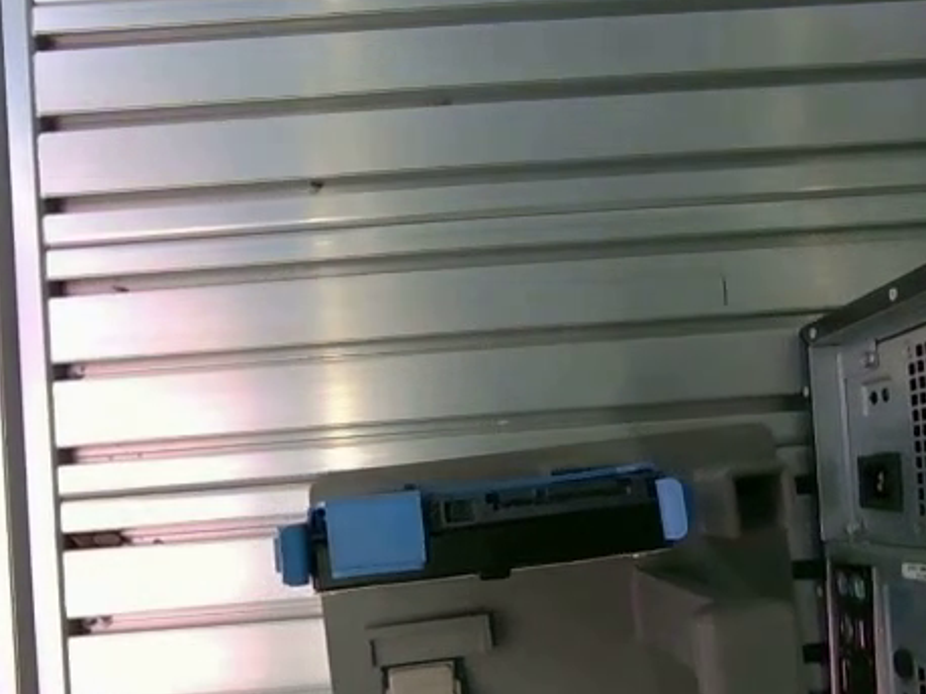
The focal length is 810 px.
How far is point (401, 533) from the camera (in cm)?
21.7
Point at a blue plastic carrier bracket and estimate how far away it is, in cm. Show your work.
Position in the image: (350, 539)
Opposite edges: (278, 550), (688, 507)
Size in the image = sqrt((688 - 278)^2 + (550 - 507)^2) = 412 px
Physical size ≈ 10.9 cm
Distance = focal length * physical size / size in the image = 810 * 10.9 / 412 = 21.4 cm
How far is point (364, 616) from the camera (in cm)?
36.5
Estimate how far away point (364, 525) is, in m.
0.217
